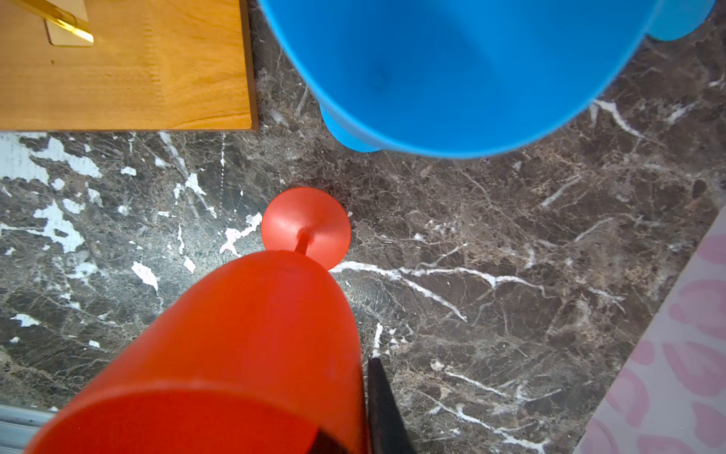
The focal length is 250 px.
sensor-to-point at <584, 116> distance	0.222 meters
viewer distance to the point at <340, 237>	0.214 meters
the point at <368, 303> range from camera	0.246 meters
